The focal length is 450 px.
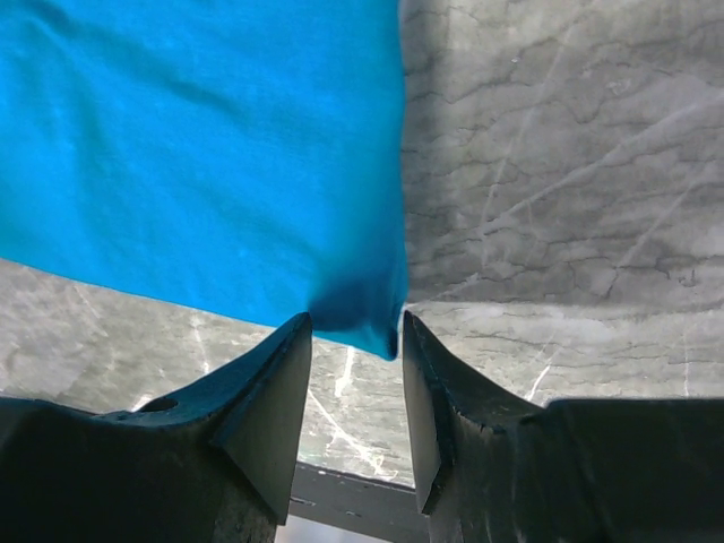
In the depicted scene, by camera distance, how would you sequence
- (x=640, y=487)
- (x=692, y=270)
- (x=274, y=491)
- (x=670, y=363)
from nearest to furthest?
(x=640, y=487) → (x=274, y=491) → (x=692, y=270) → (x=670, y=363)

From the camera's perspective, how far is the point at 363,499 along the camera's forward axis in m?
0.326

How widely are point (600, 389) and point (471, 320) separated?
5.6 centimetres

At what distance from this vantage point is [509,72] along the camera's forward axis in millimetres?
98

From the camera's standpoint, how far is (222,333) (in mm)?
222

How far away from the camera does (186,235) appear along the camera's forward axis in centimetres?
15.4

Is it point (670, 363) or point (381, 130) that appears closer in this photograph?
point (381, 130)

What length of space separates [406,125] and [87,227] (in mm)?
125

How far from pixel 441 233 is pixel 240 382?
0.075 metres

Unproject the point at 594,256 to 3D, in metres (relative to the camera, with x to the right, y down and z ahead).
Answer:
(0.063, -0.004, 0.125)

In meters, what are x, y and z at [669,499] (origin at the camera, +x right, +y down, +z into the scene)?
(0.020, 0.015, 0.029)

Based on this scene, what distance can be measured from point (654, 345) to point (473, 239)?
0.069m

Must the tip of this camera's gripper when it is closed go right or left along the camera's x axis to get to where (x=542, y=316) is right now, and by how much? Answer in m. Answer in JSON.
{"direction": "right", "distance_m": 0.062}

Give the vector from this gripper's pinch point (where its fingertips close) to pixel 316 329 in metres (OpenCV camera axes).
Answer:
(-0.015, 0.004, 0.017)

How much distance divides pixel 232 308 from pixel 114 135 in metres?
0.072

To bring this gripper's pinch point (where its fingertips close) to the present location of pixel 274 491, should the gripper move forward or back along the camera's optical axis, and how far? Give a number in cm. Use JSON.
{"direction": "back", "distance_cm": 5.3}

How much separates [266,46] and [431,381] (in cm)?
8.5

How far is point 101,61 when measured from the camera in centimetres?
12.0

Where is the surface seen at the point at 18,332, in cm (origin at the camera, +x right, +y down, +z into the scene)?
(-25.4, 4.5, 31.6)

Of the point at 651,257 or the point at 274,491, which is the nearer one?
the point at 274,491

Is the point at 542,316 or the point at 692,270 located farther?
the point at 542,316

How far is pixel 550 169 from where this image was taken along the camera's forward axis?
0.111 m

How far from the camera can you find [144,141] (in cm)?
13.5

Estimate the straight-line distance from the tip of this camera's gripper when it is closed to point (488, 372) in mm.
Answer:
63

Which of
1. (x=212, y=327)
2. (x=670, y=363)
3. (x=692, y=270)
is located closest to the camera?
(x=692, y=270)

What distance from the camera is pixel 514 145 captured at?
0.110 metres

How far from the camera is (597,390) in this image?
0.540 ft
